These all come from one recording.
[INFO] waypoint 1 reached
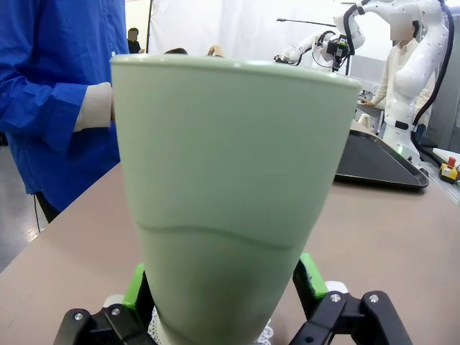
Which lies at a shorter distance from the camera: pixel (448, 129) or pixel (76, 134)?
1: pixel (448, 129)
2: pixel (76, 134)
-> 2: pixel (76, 134)
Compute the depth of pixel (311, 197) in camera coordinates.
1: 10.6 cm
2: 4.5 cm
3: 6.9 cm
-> 3: 6.9 cm
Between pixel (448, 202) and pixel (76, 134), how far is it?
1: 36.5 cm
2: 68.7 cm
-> 2: 68.7 cm
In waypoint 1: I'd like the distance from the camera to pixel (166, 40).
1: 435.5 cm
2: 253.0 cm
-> 2: 253.0 cm
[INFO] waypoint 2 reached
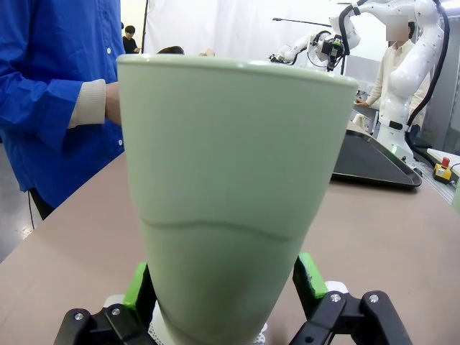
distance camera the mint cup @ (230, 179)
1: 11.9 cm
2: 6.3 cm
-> 2: 6.3 cm
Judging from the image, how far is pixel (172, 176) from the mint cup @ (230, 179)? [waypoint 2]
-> 1.4 cm.
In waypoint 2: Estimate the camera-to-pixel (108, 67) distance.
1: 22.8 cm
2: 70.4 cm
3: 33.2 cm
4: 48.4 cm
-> 4: 48.4 cm
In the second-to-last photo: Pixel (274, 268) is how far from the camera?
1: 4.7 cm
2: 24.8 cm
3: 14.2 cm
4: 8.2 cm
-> 4: 8.2 cm
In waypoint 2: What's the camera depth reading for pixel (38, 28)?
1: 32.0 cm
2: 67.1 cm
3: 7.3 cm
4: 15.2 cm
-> 1: 32.0 cm
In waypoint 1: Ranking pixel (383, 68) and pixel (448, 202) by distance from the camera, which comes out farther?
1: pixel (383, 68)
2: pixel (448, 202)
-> 1: pixel (383, 68)
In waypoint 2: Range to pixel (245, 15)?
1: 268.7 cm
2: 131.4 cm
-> 1: 268.7 cm
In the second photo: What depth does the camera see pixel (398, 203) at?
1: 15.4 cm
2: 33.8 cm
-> 2: 33.8 cm
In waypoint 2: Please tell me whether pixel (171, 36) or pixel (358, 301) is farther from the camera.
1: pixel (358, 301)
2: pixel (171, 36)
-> 2: pixel (171, 36)
